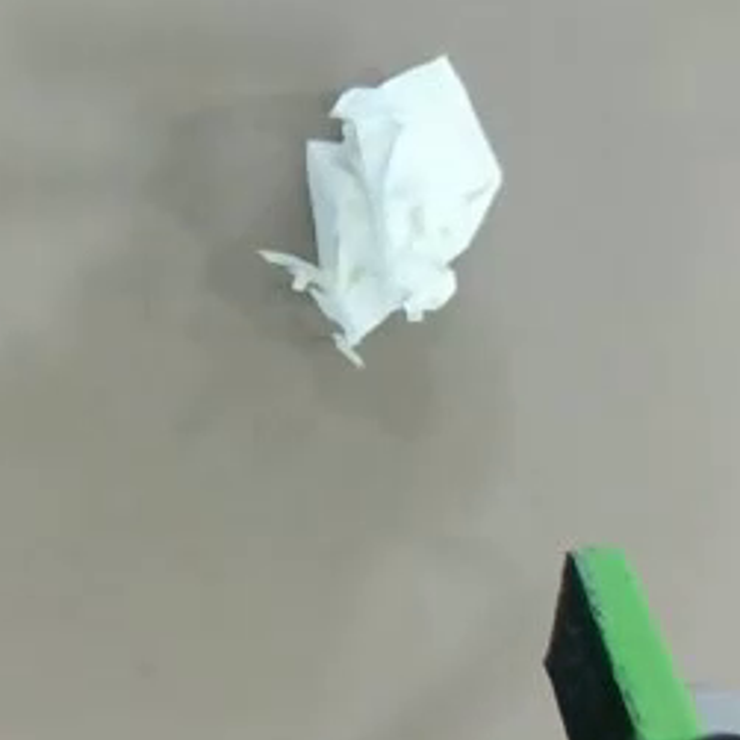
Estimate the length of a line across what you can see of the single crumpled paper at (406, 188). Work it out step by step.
True size ≈ 6.0 cm
Edges: (293, 278), (483, 128)
Size in pixels = √((483 − 293)² + (278 − 128)²) = 242 px
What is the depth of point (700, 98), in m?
0.279
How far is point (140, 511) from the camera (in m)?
0.270
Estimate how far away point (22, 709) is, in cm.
27.0
